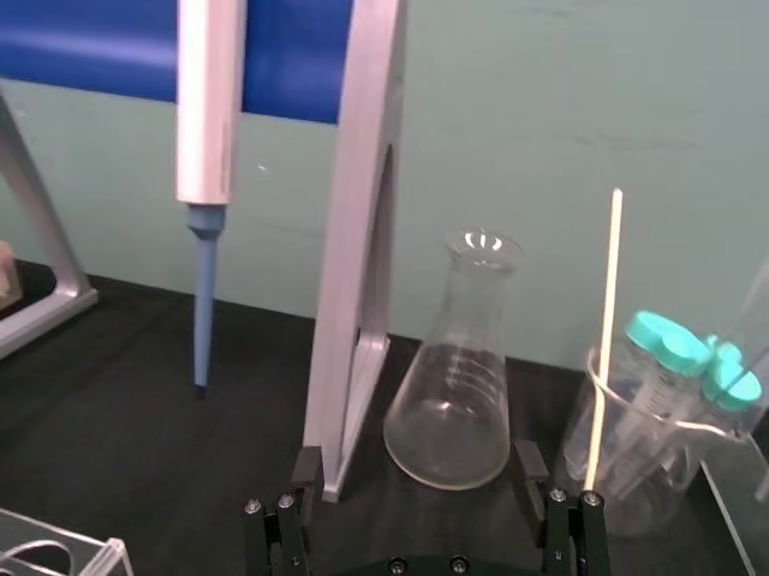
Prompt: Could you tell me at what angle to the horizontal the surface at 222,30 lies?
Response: 79 degrees.

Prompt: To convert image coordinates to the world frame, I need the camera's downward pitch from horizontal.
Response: 29 degrees.

